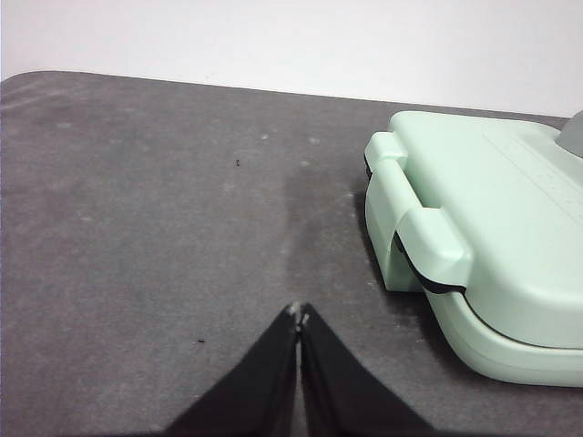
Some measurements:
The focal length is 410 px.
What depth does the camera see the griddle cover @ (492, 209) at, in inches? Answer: 9.8 in
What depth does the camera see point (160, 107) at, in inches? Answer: 22.5 in
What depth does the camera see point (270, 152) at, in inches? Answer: 19.2 in
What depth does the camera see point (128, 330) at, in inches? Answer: 10.0 in
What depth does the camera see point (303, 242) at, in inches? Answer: 13.6 in
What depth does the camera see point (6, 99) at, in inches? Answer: 21.3 in
